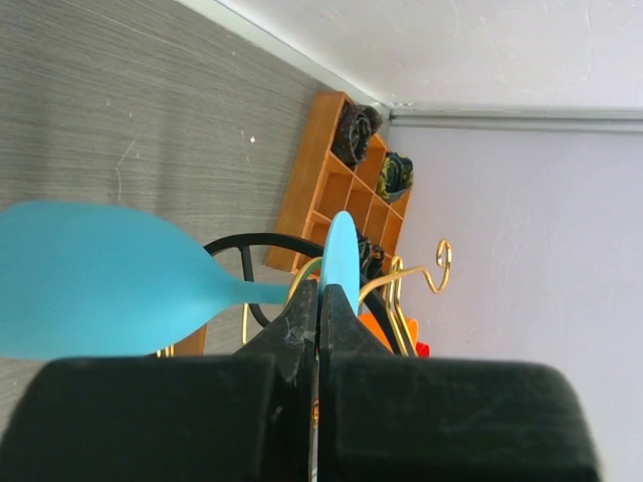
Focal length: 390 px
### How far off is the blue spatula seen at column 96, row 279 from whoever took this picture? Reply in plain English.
Its depth is about 161 millimeters.

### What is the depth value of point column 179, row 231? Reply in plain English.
The camera is 189 millimeters from point column 179, row 231.

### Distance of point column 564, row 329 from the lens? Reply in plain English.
Point column 564, row 329 sits about 693 millimeters away.

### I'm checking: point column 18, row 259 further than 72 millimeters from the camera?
yes

